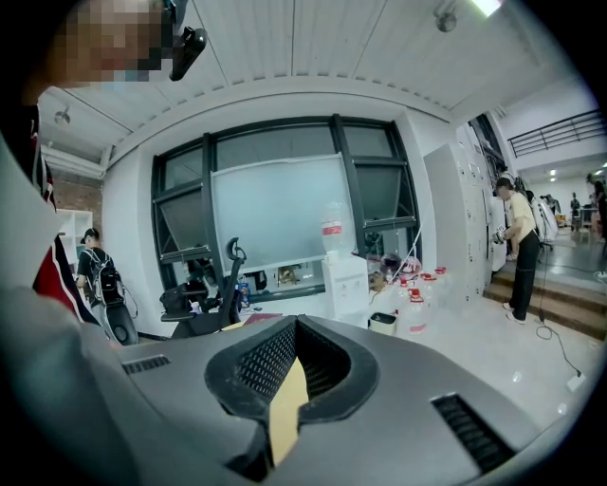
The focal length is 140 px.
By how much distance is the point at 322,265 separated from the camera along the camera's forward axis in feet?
4.095

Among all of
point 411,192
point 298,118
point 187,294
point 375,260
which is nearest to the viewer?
point 187,294

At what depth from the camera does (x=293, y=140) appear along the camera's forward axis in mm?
1588

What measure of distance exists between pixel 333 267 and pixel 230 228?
121.1 cm

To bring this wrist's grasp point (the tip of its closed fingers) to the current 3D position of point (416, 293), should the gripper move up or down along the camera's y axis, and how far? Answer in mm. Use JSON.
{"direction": "down", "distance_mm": 354}

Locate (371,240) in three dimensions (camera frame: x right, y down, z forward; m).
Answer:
(1.034, -0.047, 2.065)

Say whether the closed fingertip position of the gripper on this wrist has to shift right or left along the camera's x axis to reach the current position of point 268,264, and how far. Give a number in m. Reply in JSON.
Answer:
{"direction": "left", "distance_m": 0.385}

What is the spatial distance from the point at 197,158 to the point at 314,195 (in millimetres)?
1634

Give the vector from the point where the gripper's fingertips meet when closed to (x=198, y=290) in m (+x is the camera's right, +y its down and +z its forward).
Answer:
(-1.004, 0.404, 1.071)

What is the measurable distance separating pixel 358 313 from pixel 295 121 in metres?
2.188

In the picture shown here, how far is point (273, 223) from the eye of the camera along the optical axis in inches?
61.83

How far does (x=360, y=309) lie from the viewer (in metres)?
1.060

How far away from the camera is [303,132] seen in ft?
5.199

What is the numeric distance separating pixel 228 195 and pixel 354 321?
1.801 m

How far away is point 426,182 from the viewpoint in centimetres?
133.6

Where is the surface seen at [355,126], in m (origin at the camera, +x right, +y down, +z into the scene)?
(0.728, -1.642, 1.628)

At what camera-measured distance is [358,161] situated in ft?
4.869

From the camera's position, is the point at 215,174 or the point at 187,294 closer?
the point at 187,294

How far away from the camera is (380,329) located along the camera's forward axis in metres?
1.108

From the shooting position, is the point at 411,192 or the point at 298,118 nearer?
the point at 298,118

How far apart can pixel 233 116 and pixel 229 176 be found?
70.6 cm

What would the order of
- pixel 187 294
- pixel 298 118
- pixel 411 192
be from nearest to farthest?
pixel 187 294 < pixel 298 118 < pixel 411 192

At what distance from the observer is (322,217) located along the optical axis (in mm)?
1092

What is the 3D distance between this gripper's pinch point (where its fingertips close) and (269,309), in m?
1.461

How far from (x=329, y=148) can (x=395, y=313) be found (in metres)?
2.024

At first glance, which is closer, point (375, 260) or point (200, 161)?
point (200, 161)

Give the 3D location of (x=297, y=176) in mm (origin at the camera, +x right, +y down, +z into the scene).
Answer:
(-67, -770, 1548)
